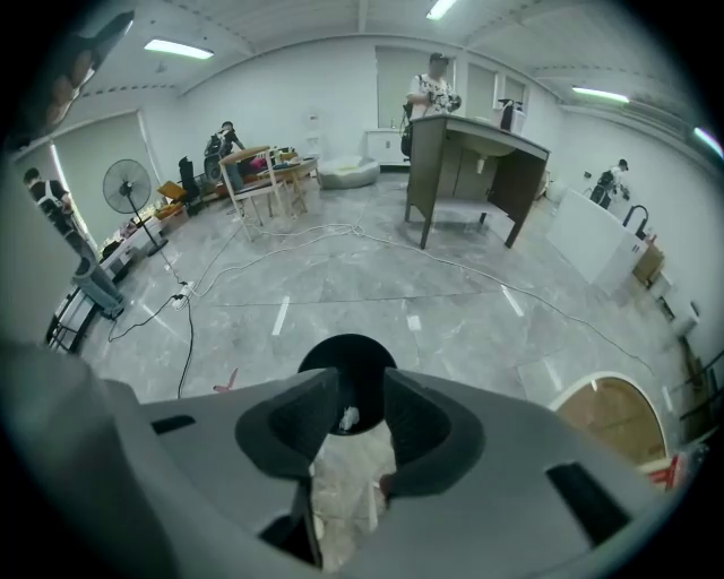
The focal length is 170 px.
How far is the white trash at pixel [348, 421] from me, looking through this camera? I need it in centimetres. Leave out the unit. 40.9
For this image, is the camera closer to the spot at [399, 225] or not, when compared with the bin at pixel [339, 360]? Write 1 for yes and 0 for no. 0
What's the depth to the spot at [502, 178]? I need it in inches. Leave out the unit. 36.8
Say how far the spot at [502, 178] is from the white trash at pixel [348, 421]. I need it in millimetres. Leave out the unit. 1729
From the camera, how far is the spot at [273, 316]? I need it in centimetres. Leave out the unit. 73.3
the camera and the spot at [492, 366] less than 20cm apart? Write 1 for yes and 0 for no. 0
